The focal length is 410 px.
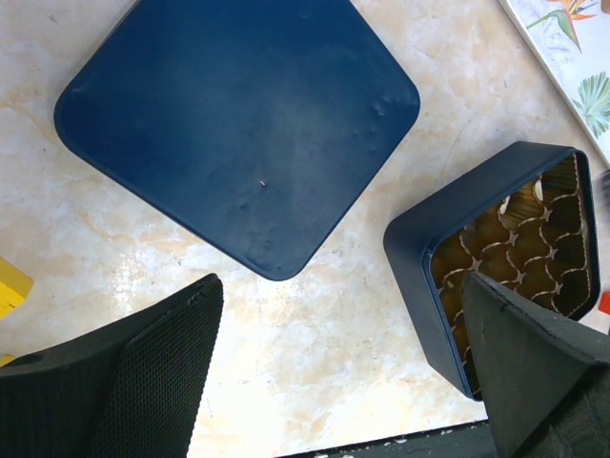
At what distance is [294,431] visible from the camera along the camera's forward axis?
1.204ft

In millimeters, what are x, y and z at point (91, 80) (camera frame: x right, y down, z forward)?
(-116, -81, 234)

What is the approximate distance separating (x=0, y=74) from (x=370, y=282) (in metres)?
0.28

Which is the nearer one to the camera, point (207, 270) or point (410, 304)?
point (207, 270)

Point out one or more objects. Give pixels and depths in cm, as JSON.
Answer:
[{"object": "matte navy lid", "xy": [235, 124], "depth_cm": 27.0}]

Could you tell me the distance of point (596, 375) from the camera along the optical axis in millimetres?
66

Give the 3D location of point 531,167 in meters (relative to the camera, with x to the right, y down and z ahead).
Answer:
(0.186, -0.050, 0.321)

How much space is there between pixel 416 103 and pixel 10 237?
28.2cm

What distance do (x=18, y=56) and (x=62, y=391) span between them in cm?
22.7

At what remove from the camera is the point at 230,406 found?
335 millimetres

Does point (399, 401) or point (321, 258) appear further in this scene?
point (399, 401)

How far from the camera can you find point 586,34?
0.36 m

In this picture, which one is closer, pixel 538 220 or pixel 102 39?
pixel 102 39

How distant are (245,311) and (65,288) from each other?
11.8cm

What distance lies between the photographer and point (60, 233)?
0.26m

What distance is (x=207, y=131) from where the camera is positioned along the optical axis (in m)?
0.26

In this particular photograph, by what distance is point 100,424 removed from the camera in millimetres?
78

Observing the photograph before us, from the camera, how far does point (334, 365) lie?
0.36 meters
